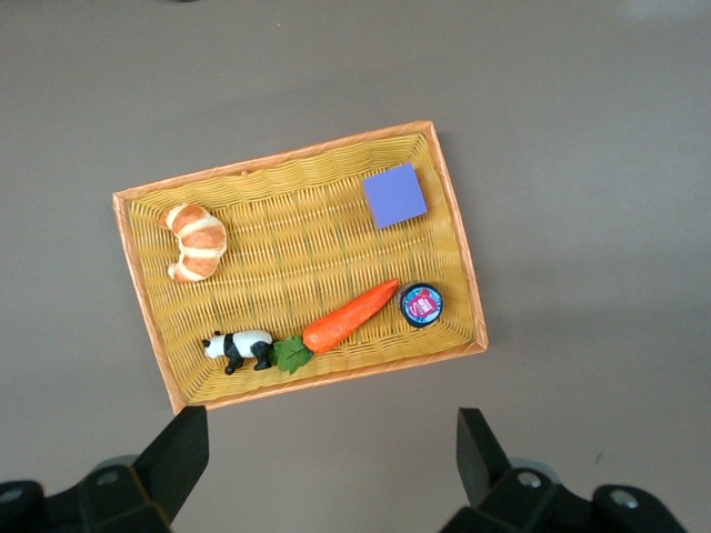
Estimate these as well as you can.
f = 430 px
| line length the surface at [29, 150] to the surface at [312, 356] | 18.5 inches |
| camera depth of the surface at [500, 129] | 22.1 inches |
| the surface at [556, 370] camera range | 22.7 inches |
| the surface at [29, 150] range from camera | 22.5 inches |
